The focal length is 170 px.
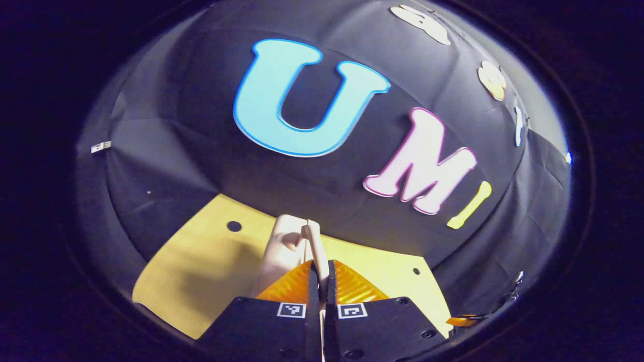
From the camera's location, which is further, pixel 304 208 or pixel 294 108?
pixel 304 208

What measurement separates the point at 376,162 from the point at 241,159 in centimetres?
39.6

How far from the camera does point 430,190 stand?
0.49 meters

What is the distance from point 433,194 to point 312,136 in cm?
47.5

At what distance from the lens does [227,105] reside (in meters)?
0.33

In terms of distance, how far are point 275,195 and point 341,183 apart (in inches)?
8.84

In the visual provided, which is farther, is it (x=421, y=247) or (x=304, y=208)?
(x=421, y=247)

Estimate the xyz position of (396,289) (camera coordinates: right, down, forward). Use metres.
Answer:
(0.311, 0.509, 0.499)

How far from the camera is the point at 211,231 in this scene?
436mm

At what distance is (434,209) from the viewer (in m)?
0.53

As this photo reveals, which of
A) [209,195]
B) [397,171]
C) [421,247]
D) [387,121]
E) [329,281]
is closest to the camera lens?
[329,281]

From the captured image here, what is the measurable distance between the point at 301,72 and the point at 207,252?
0.60m

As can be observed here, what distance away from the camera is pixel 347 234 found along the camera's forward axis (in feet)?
2.14

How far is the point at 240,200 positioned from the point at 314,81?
1.756 ft

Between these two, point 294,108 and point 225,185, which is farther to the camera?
point 225,185

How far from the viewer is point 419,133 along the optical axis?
40.1cm

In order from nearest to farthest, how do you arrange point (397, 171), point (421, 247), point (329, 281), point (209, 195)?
point (329, 281) < point (397, 171) < point (209, 195) < point (421, 247)

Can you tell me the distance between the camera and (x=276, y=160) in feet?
1.46

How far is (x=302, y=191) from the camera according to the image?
20.47 inches

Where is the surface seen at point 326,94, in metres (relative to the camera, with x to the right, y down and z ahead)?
(0.010, -0.230, 0.341)

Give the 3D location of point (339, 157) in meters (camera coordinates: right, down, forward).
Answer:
(0.048, -0.072, 0.442)

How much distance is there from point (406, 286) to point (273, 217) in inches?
27.16

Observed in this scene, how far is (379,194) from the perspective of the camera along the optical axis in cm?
51.2
